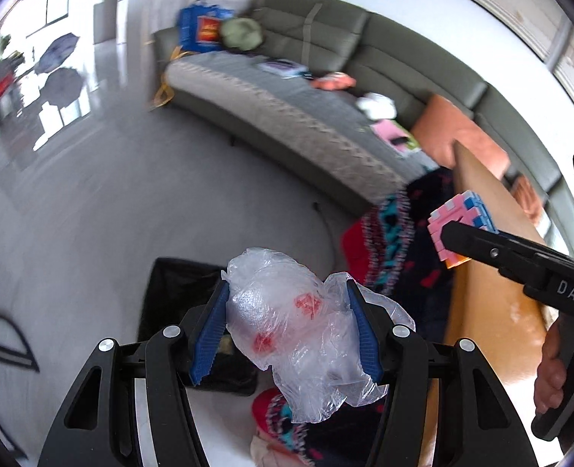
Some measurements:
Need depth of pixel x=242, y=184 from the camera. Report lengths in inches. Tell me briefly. Pixel x=242, y=184 has a depth from the camera of 43.3 inches.
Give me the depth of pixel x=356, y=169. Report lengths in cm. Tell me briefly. The camera is separated from pixel x=356, y=169 by 80.1 centimeters.
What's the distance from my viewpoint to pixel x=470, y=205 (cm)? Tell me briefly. In this image, the depth of pixel x=470, y=205 is roughly 10.9 centimeters.
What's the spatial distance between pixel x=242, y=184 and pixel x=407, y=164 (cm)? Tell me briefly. Pixel x=242, y=184 and pixel x=407, y=164 sit about 74.3 centimeters from each other.
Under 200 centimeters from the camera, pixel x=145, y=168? yes
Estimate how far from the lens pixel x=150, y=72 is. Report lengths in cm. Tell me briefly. The camera sees pixel x=150, y=72 at a depth of 101.8 centimeters.
